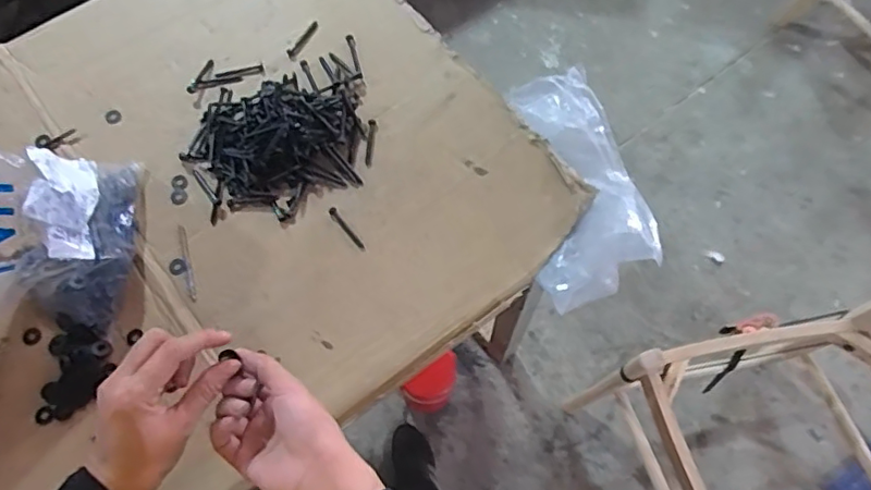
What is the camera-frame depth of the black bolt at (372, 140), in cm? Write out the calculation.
Edge pixels: (373, 119), (369, 167)
Actual size parallel to the image plane: about 6.0 cm
Size in pixels = sqrt((373 - 369)^2 + (167 - 119)^2) = 48 px
Focal length: about 610 px
Depth = focal length * actual size / size in pixels = 610 * 6.0 / 48 = 76.2 cm
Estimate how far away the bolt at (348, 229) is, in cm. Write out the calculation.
Edge pixels: (330, 208), (362, 250)
Actual size parallel to the image plane: about 6.2 cm
Size in pixels = sqrt((362 - 330)^2 + (250 - 208)^2) = 53 px
Depth = focal length * actual size / size in pixels = 610 * 6.2 / 53 = 71.4 cm
